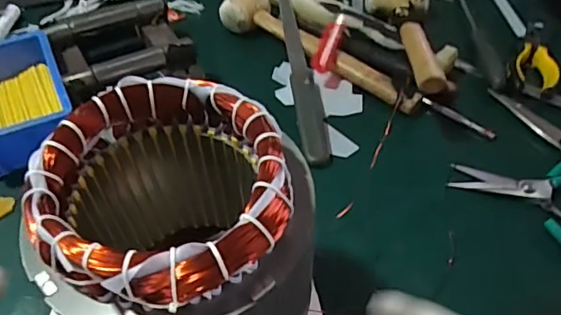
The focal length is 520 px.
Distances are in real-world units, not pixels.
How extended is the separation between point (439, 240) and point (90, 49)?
46.4cm

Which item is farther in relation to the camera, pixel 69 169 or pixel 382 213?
pixel 382 213

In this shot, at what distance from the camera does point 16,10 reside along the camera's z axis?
0.671 meters

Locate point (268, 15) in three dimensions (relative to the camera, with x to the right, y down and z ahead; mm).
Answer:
(-14, -171, 638)

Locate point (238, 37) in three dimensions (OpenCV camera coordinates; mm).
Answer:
(-53, -151, 666)

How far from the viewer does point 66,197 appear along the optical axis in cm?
28.1

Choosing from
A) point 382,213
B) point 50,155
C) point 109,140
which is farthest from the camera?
point 382,213

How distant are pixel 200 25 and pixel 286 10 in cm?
11.8

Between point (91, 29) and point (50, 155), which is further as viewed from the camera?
point (91, 29)

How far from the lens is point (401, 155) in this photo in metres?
0.501

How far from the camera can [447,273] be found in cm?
41.1

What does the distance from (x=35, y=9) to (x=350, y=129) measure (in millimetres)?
462

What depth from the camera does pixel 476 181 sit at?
18.73 inches

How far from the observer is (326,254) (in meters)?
0.421

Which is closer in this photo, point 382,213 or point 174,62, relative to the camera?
point 382,213

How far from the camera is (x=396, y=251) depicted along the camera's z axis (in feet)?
1.389

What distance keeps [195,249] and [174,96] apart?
0.112 m

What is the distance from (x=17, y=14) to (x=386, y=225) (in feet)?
1.771

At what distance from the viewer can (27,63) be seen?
57.7 centimetres

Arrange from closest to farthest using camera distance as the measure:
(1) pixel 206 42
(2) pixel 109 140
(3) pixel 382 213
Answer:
(2) pixel 109 140 → (3) pixel 382 213 → (1) pixel 206 42

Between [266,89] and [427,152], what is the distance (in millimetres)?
190

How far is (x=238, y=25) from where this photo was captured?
64.1cm

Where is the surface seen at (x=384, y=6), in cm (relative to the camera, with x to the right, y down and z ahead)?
(13.1, -18.8, 66.3)
